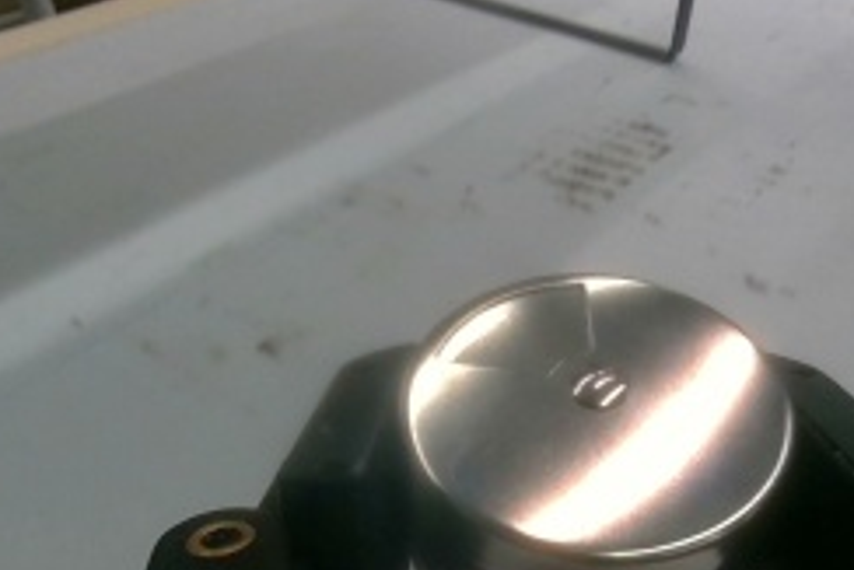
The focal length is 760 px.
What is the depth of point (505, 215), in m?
0.259
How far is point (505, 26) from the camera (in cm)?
38.3
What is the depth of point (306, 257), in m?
0.240
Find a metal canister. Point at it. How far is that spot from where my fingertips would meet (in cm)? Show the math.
Where the fingertips would meet: at (566, 432), depth ≈ 11.4 cm
Metal canister: at (596, 417), depth ≈ 6.7 cm
Forward = object depth - fingertip depth = 6.7 - 11.4 = -4.7 cm
Right of the fingertips ≈ -0.1 cm
Down from the fingertips ≈ -0.4 cm
Total distance = sqrt(forward^2 + right^2 + down^2) = sqrt((-4.7)^2 + (-0.1)^2 + (-0.4)^2) = 4.7 cm
